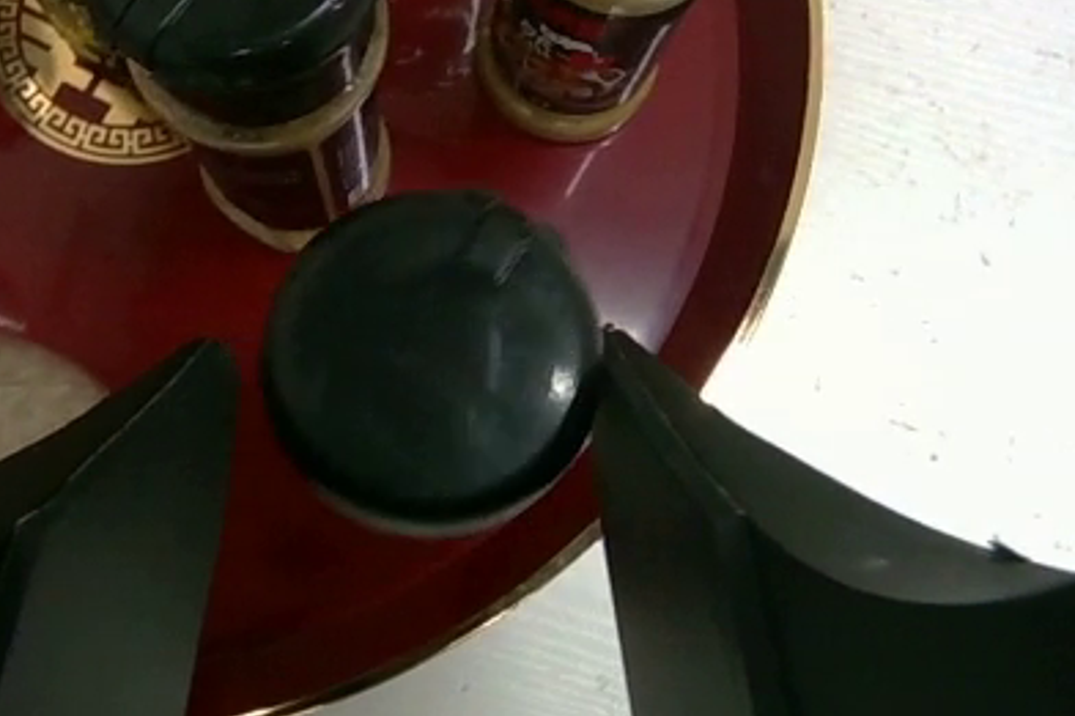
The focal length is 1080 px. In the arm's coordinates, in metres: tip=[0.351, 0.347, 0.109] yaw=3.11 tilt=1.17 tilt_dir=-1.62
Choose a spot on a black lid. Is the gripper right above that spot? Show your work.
Black lid: at (434, 341)
Where the gripper would land: (407, 360)
Offset right in the image ≈ 0.003 m
Offset up in the image ≈ -0.001 m
Image right, in the arm's axes = (cos(yaw), sin(yaw)) = (cos(3.11), sin(3.11)) = (-1.000, 0.032)
Image up, in the arm's axes = (-sin(yaw), cos(yaw)) = (-0.032, -1.000)
Move = offset right × image right + offset up × image up = 0.003 × (-1.000, 0.032) + (-0.001) × (-0.032, -1.000) = (-0.003, 0.001) m
Target = tip + move = (0.351, 0.347) + (-0.003, 0.001) = (0.348, 0.348) m
Length of the move = √((-0.003)² + 0.001²) = 0.003 m
Lined up (within 0.02 m)? 0.003 < 0.02, so yes
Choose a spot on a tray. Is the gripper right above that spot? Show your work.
Tray: at (50, 218)
Where the gripper would land: (407, 360)
Offset right in the image ≈ -0.078 m
Offset up in the image ≈ 0.046 m
Image right, in the arm's axes = (cos(yaw), sin(yaw)) = (cos(3.11), sin(3.11)) = (-1.000, 0.032)
Image up, in the arm's axes = (-sin(yaw), cos(yaw)) = (-0.032, -1.000)
Move = offset right × image right + offset up × image up = -0.078 × (-1.000, 0.032) + 0.046 × (-0.032, -1.000) = (0.077, -0.048) m
Target = tip + move = (0.351, 0.347) + (0.077, -0.048) = (0.428, 0.299) m
Length of the move = √(0.077² + (-0.048)²) = 0.091 m
Lined up (within 0.02 m)? 0.091 ≥ 0.02, so no
